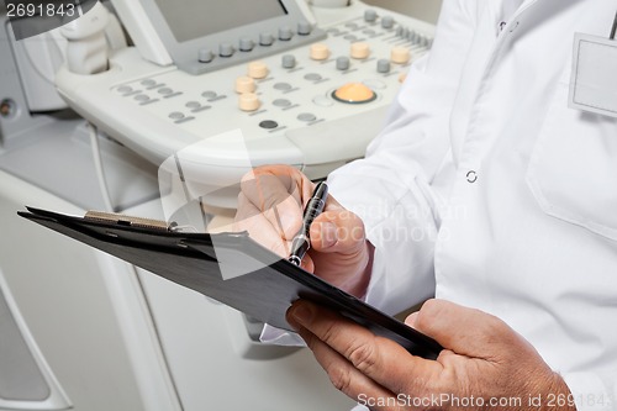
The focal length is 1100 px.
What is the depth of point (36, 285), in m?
1.370
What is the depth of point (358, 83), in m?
1.262
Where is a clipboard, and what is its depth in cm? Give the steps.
Location: (226, 270)
Endpoints: (30, 207), (441, 348)
Span in pixels = √((441 - 30)² + (348 - 207)²) = 435 px
Physical span ≈ 30.8 cm
Distance = focal length × physical span / span in pixels = 1100 × 30.8 / 435 = 77.9 cm
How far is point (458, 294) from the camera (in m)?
1.027
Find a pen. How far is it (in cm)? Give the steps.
Location: (306, 224)
Endpoints: (293, 263), (323, 182)
Span in pixels = √((323 - 293)² + (263 - 182)²) = 86 px
Physical span ≈ 7.3 cm
Distance = focal length × physical span / span in pixels = 1100 × 7.3 / 86 = 93.4 cm
